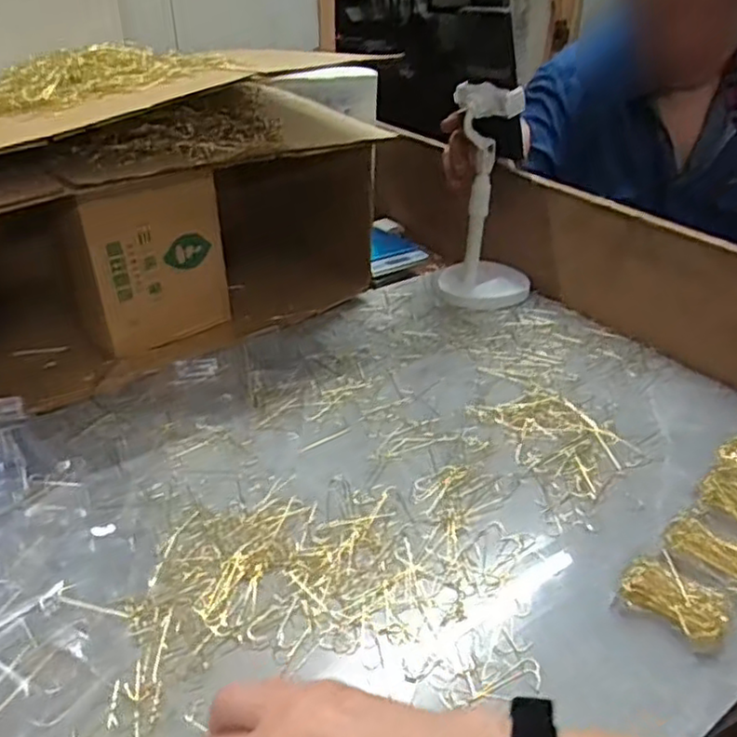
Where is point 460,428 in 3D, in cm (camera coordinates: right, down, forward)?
(9.1, 6.0, 67.0)

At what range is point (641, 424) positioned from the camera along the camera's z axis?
0.69 metres

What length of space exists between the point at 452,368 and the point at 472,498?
0.22 meters

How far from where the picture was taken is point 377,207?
125.3 cm

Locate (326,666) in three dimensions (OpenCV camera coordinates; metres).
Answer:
(-0.028, 0.196, 0.443)

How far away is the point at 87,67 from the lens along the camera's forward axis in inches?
26.92

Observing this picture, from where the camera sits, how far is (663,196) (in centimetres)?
128.8

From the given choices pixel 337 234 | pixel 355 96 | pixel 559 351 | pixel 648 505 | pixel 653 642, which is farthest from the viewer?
pixel 355 96

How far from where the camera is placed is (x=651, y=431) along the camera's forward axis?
684 mm

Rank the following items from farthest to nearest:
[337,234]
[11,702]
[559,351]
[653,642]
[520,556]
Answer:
[337,234] > [559,351] > [520,556] > [653,642] > [11,702]

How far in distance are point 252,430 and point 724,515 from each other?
0.43 m

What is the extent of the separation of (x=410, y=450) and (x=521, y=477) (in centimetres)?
10.4

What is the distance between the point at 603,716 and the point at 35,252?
0.79m

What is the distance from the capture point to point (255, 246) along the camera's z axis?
3.343ft

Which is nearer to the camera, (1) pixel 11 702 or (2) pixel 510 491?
(1) pixel 11 702

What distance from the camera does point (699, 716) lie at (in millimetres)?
418

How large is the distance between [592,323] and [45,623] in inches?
28.00

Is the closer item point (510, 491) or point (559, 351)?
point (510, 491)

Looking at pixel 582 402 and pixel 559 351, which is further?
pixel 559 351

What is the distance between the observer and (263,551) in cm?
52.4

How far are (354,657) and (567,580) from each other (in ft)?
0.56

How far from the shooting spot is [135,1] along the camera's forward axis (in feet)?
3.39

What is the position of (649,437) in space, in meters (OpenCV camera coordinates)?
(0.281, 0.069, 0.675)
